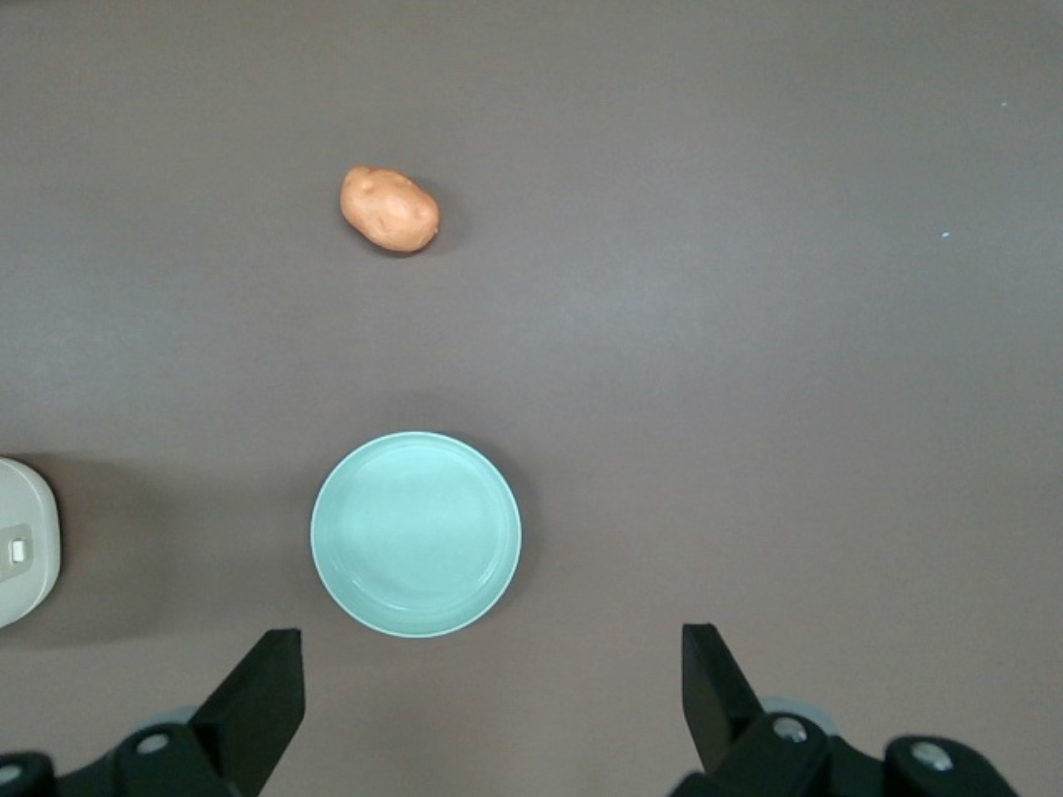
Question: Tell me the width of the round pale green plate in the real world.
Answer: 197 millimetres

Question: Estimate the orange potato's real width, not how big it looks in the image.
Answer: 92 millimetres

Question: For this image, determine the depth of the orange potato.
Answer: 564 millimetres

